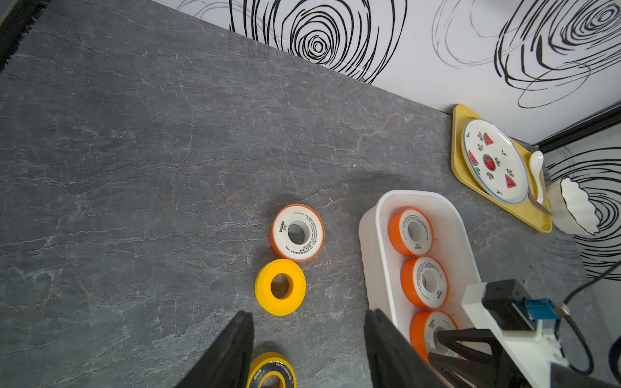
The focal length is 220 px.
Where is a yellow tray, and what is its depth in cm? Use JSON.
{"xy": [525, 210], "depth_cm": 51.0}
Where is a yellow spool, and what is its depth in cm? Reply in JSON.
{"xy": [283, 306], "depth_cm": 24.6}
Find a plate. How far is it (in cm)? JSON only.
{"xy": [495, 163], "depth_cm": 52.0}
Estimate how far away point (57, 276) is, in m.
0.209
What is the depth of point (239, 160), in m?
0.310
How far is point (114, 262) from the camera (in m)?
0.227
